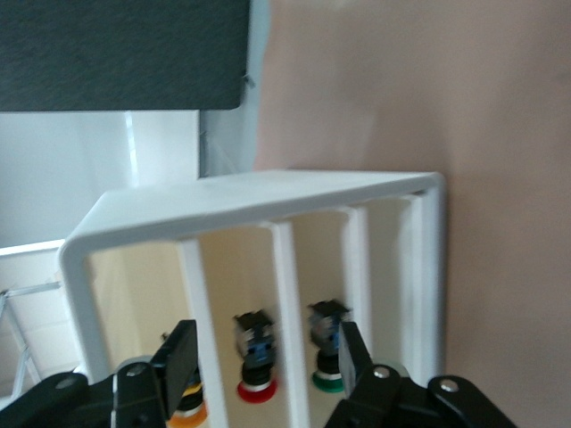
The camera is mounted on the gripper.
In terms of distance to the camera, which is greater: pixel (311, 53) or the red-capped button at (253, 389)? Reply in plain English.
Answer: I'd go with pixel (311, 53).
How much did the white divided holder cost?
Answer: Can't tell from the photo
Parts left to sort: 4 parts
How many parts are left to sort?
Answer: There are 4 parts left to sort.
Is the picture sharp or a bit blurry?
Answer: A bit blurry
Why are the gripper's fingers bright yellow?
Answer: The gripper's fingers are not yellow; they are black.
